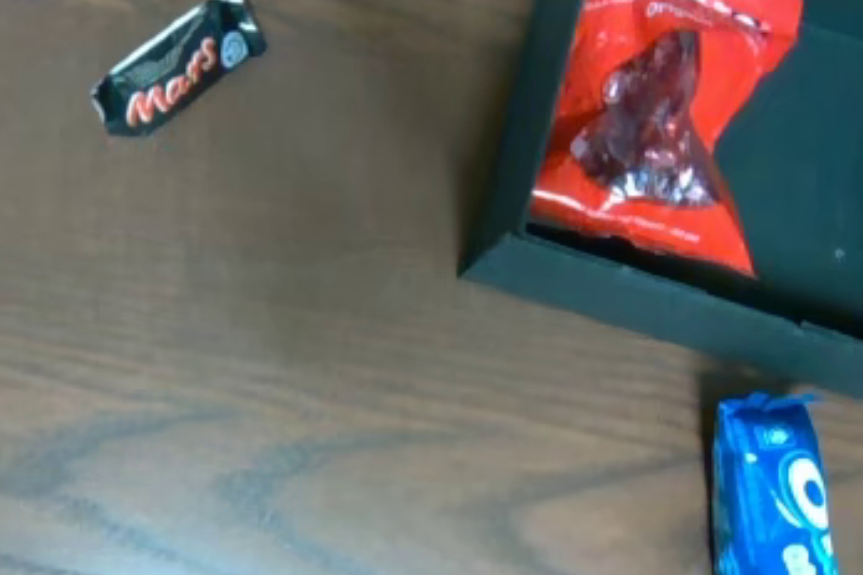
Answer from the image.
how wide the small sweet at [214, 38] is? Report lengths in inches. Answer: 1.3
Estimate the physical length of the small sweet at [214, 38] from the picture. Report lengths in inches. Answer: 3.3
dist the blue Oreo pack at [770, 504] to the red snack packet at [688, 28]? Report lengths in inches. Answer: 8.1
